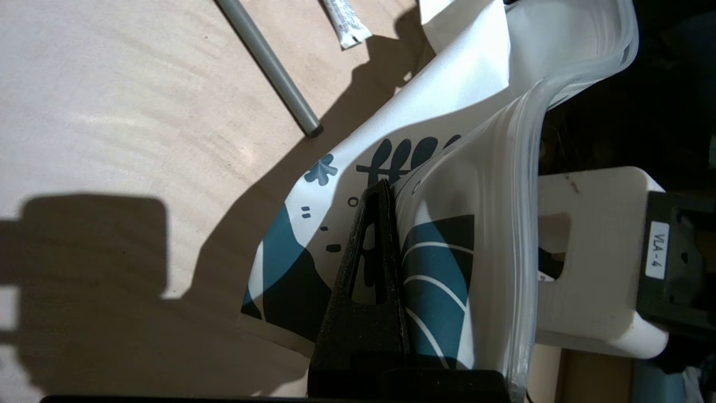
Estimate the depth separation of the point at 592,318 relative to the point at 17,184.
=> approximately 0.119 m
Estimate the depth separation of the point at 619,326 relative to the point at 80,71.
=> approximately 0.090 m
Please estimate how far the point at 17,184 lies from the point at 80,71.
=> approximately 0.053 m
